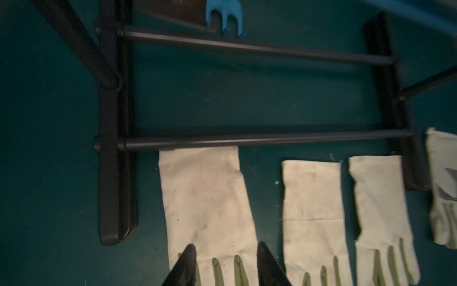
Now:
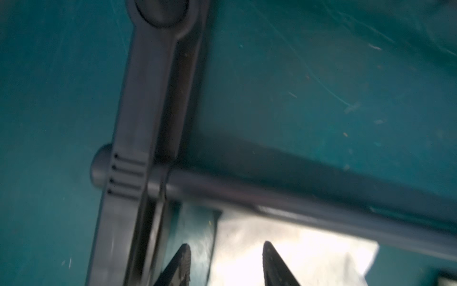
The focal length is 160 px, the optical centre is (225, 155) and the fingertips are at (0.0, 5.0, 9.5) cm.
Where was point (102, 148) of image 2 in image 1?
[95, 137]
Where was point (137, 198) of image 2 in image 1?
[114, 148]
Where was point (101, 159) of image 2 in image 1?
[96, 140]
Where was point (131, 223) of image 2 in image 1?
[114, 159]
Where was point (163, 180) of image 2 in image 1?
[124, 142]
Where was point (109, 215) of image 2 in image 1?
[103, 158]
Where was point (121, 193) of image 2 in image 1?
[107, 148]
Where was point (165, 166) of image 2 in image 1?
[123, 137]
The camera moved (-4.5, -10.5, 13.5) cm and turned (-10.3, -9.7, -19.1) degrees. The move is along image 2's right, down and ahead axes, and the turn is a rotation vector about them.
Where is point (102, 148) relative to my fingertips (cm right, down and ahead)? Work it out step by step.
Match in image 1: (95, 137)
Lens distortion: small
Without the rotation = (95, 137) rotated by (10.3, 9.7, 19.1) degrees = (145, 75)
Disparity in y = 75 − 148 = -73 px
Pixels from centre = 75 − 155 = -80 px
Depth = (focal length × move down − pixels from centre × move ahead) ÷ disparity = (160 × (-10.5) − (-80) × 13.5) ÷ (-73) = (-1680 − (-1080)) ÷ (-73) = -600 ÷ (-73) = 8.2 cm
Right of the camera = (x − centre x) × depth ÷ focal length = (102 − 225) × 8.2 ÷ 160 = -6.3 cm
Down from the camera = (y − centre y) × depth ÷ focal length = (148 − 155) × 8.2 ÷ 160 = -0.4 cm
From the fingertips = (right, down, depth) − fingertips = (-6.3, -0.4, 8.2) − (0.0, 5.0, 9.5) = (-6.3, -5.4, -1.3) cm
Between the fingers? no
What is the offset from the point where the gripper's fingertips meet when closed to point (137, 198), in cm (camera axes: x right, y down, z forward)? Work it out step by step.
Match in image 1: (114, 148)
Lens distortion: small
Without the rotation = (114, 148) rotated by (10.3, 9.7, 19.1) degrees = (158, 91)
Disparity in y = 91 − 198 = -107 px
Pixels from centre = 91 − 155 = -64 px
Depth = (focal length × move down − pixels from centre × move ahead) ÷ disparity = (160 × (-10.5) − (-64) × 13.5) ÷ (-107) = (-1680 − (-864)) ÷ (-107) = -816 ÷ (-107) = 7.6 cm
Right of the camera ≈ -4.2 cm
Down from the camera ≈ 1.9 cm
From the fingertips = (right, down, depth) − fingertips = (-4.2, 1.9, 7.6) − (0.0, 5.0, 9.5) = (-4.2, -3.1, -1.9) cm
Between the fingers? no
